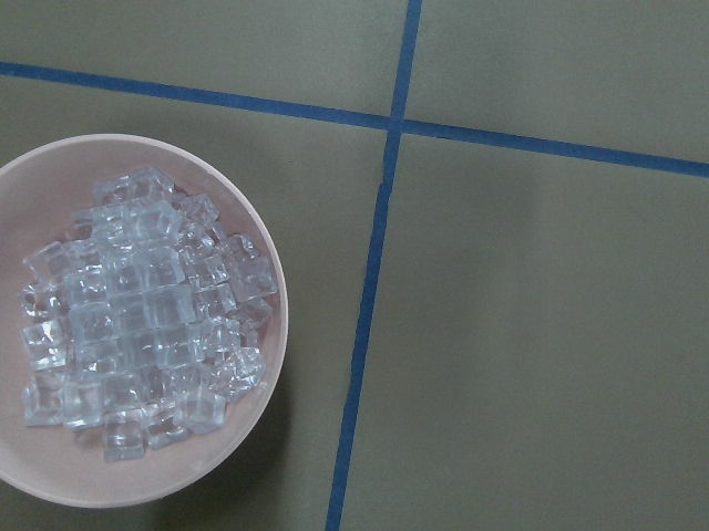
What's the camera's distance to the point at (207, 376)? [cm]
32.0 cm
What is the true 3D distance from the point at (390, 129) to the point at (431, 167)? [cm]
4.1 cm
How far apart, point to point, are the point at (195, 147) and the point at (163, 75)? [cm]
6.0 cm
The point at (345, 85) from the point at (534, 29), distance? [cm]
14.6 cm
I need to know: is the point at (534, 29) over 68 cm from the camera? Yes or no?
No
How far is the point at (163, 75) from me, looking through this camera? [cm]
38.1 cm
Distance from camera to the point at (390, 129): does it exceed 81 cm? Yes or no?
No
